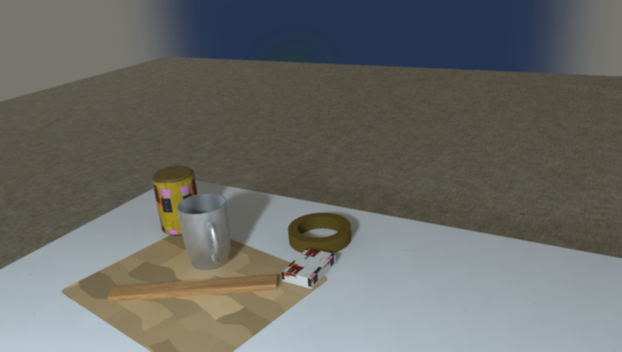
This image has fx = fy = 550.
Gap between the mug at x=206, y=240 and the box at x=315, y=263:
3.9 inches
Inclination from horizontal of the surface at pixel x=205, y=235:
88 degrees
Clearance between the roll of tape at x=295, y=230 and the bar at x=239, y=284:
3.2 inches
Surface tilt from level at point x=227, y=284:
0 degrees
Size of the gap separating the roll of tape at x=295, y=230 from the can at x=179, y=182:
6.9 inches
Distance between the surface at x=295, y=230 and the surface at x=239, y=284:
6.0 inches
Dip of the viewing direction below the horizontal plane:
22 degrees
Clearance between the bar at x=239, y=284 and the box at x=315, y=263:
0.3 inches
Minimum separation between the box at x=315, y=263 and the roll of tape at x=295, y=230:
0.3 inches
